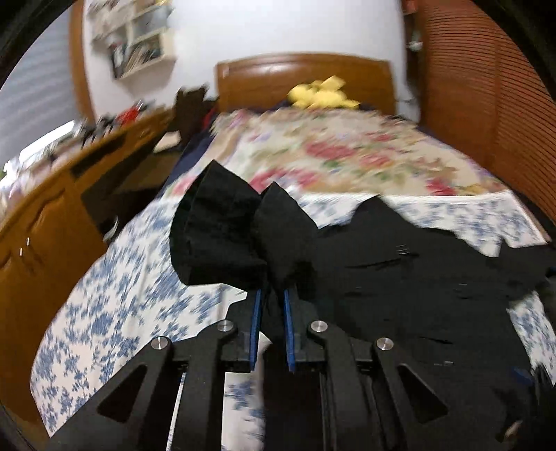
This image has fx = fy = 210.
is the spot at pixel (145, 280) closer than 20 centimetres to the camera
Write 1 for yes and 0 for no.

0

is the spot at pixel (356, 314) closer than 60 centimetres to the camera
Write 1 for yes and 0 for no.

1

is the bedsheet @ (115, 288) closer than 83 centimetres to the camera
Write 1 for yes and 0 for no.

1

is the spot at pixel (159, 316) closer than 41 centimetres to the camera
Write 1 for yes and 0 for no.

1

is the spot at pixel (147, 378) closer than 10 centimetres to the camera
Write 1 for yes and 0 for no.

1

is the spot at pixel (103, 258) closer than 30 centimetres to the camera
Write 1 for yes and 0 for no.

0

